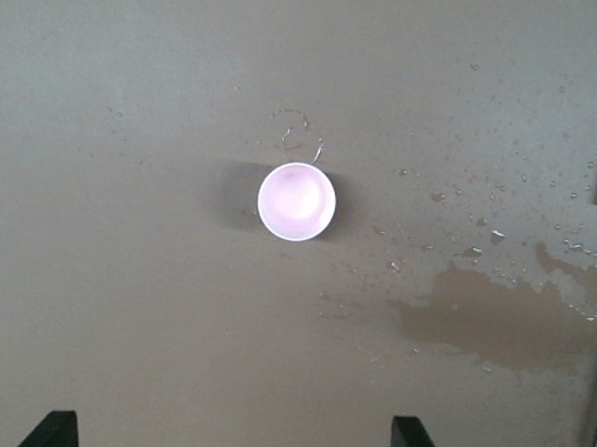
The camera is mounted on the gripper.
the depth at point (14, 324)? About 62.0cm
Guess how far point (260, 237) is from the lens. About 61.3cm
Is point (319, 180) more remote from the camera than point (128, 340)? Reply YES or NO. NO
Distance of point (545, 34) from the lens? About 59.0cm
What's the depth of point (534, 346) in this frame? About 64.0cm
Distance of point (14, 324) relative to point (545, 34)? About 69.0cm
